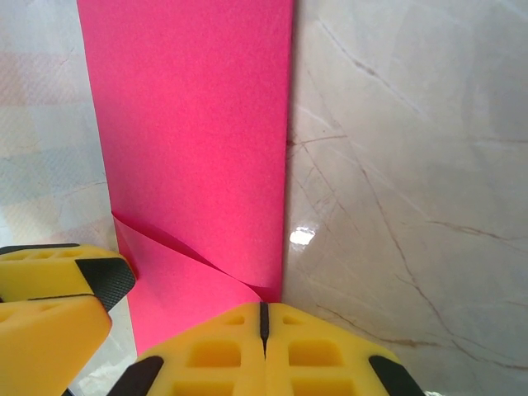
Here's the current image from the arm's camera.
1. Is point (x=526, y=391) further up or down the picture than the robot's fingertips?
Point (x=526, y=391) is further down in the picture.
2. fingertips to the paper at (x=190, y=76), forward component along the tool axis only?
Roughly 0.030 m ahead of the tips.
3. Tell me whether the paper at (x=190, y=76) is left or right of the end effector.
The answer is left.
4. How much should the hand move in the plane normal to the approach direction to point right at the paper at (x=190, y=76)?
Move the gripper 0.021 m to the left and 0.063 m up.
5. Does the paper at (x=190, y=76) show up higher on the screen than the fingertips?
Yes.
